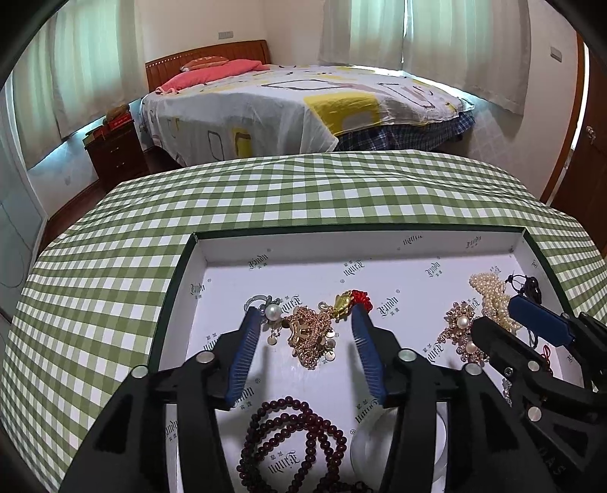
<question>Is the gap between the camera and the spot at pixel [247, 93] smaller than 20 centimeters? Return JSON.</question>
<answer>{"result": false}</answer>
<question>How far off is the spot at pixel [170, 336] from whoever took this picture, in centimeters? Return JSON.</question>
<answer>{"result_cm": 12.3}</answer>
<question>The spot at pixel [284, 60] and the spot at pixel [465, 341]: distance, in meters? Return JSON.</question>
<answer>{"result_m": 2.760}</answer>
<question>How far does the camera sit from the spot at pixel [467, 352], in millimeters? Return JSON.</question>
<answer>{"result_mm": 128}</answer>
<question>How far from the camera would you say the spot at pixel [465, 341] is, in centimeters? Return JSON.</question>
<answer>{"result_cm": 13.4}</answer>
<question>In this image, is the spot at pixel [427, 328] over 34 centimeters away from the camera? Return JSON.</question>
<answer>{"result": false}</answer>
